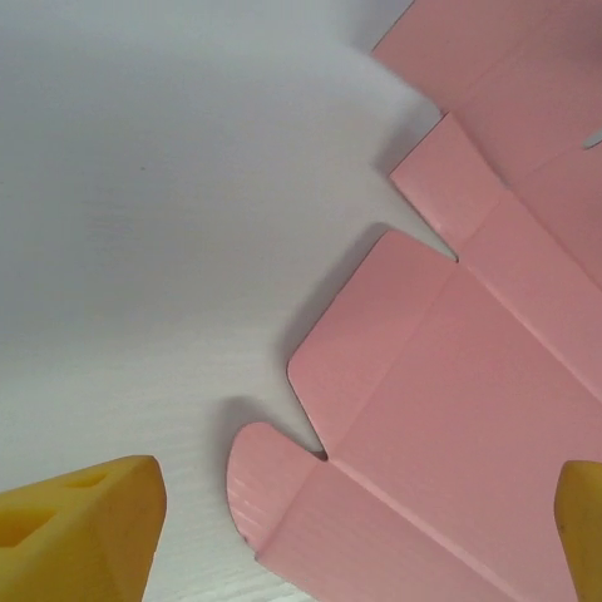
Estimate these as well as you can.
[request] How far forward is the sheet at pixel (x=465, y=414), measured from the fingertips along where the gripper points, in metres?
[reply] 0.104 metres
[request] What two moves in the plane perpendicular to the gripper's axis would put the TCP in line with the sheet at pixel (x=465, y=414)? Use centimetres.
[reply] 4.3 centimetres to the right; 6.8 centimetres down
